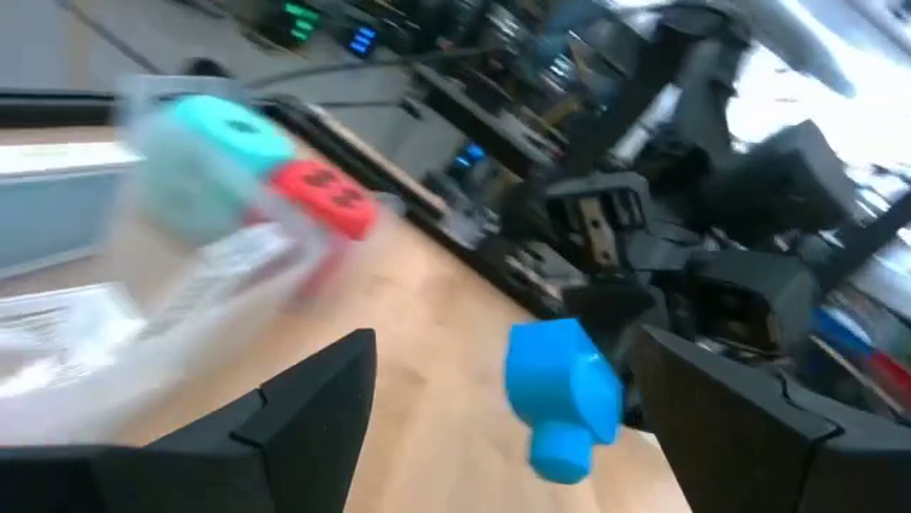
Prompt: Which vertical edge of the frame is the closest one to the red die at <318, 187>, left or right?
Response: left

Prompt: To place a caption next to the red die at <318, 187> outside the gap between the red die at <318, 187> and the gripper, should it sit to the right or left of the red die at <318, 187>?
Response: left

